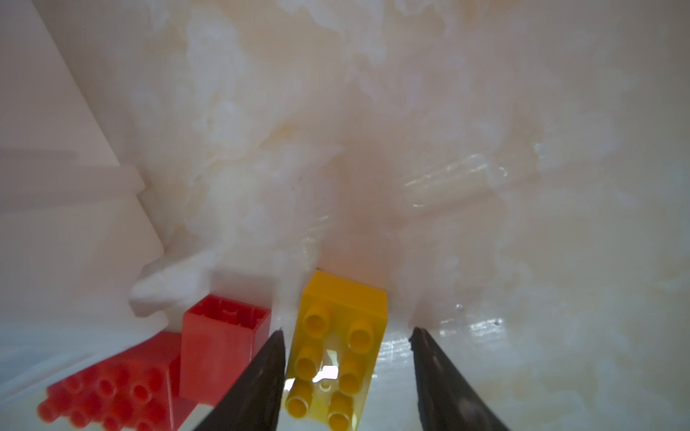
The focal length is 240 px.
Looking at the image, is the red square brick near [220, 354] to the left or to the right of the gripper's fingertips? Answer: Left.
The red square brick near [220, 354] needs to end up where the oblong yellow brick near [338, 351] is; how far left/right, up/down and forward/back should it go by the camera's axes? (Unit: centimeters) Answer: Right 4.8 centimeters, up 0.7 centimeters and back 1.0 centimeters.
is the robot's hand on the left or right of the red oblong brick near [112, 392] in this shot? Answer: Right.
